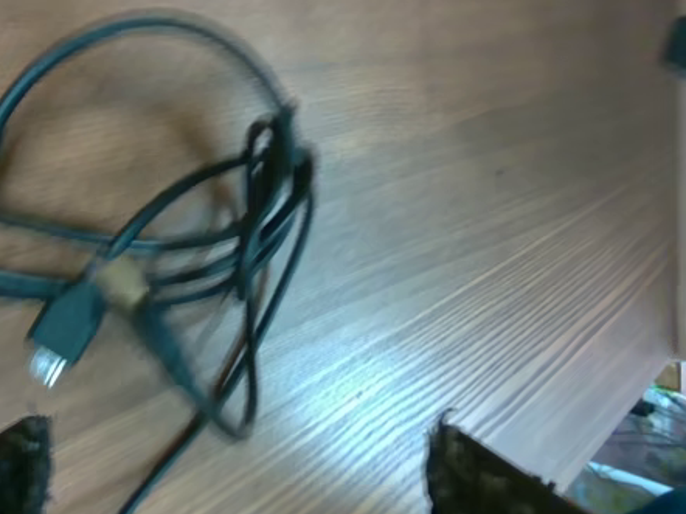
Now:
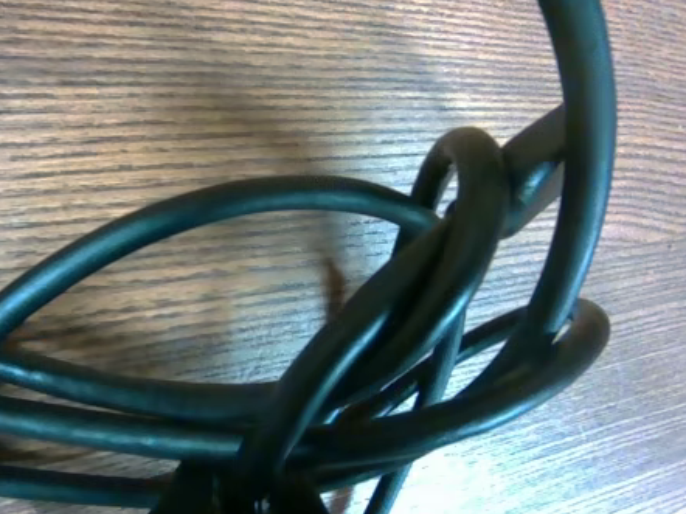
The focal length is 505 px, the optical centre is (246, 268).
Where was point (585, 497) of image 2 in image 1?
[394, 288]
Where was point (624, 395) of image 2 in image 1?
[405, 228]
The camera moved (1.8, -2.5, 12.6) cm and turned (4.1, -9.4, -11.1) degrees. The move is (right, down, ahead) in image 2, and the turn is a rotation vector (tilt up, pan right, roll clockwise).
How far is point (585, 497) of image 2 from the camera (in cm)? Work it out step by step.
In image 1: (394, 288)
Lens distortion: small
Without the rotation = (394, 288) rotated by (-4.1, 9.4, 11.1) degrees = (480, 365)
Shift in y = 365 − 497 = -132 px
Pixels from centre = 365 − 268 = 97 px
Depth = (focal length × move down − pixels from centre × move ahead) / shift = (505 × (-2.5) − 97 × 12.6) / (-132) = (-1262.5 − 1222.2) / (-132) = -2484.7 / (-132) = 18.8 cm
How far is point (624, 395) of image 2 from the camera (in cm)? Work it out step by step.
In image 1: (405, 228)
Lens distortion: small
Without the rotation = (405, 228) rotated by (-4.1, 9.4, 11.1) degrees = (503, 304)
Shift in x = 503 − 624 = -121 px
Pixels from centre = 503 − 246 = 257 px
Depth = (focal length × move right − pixels from centre × move ahead) / shift = (505 × 1.8 − 257 × 12.6) / (-121) = (909 − 3238.2) / (-121) = -2329.2 / (-121) = 19.2 cm
